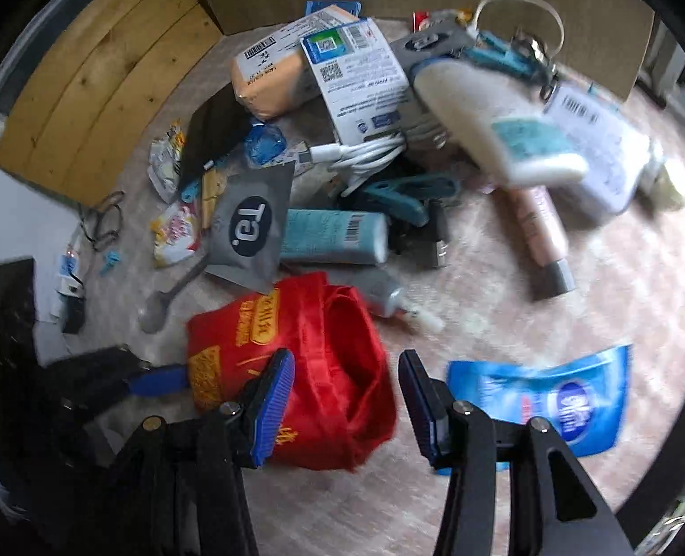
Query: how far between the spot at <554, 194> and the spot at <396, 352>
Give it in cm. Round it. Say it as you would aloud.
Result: Fourteen centimetres.
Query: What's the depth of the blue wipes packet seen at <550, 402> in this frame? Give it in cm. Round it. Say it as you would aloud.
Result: Eleven centimetres.
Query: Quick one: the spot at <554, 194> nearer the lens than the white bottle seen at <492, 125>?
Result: No.
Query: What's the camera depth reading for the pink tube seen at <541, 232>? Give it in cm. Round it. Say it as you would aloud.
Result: Thirteen centimetres.
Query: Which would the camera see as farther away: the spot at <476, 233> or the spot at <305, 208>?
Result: The spot at <305, 208>.
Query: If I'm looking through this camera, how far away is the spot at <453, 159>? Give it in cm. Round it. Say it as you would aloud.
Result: Fifteen centimetres.
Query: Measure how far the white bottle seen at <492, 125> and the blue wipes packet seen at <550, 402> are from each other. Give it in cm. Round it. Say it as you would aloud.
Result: Fifteen centimetres.
